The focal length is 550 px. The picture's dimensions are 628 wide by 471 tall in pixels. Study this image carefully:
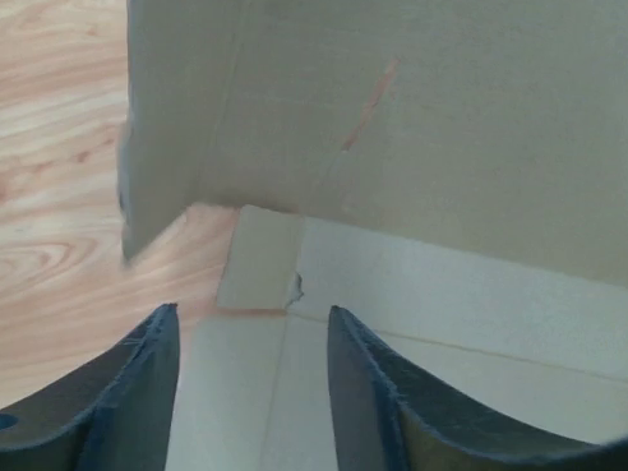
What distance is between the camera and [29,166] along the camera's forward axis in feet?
1.24

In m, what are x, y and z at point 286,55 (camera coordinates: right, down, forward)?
(-0.012, -0.072, 0.224)

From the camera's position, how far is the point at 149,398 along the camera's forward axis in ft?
0.33

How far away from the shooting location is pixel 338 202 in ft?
1.09

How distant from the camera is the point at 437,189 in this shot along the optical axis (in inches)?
12.27

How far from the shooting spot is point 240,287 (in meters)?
0.35

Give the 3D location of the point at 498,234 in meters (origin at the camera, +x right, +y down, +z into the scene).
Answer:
(0.109, 0.000, 0.344)

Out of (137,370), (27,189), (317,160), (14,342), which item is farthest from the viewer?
(27,189)

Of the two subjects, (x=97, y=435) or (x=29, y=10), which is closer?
(x=97, y=435)

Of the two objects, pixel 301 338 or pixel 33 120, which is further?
pixel 33 120

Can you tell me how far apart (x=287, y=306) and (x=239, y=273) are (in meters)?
0.04

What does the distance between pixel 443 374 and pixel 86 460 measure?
319mm

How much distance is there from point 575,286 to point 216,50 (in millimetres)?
285

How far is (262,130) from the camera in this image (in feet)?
0.89

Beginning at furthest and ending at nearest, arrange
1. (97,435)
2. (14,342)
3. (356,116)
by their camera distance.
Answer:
(14,342) → (356,116) → (97,435)

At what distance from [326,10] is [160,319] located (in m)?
0.13

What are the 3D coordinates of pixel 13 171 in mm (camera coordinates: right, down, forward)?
(-216, -46, 377)

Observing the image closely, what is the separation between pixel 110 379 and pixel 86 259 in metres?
0.30

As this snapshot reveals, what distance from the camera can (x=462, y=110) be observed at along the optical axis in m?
0.26

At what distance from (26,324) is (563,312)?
0.36 metres

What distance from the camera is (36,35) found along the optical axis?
402 millimetres

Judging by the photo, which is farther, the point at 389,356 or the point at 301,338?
the point at 301,338

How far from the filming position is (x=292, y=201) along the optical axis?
33.2 cm
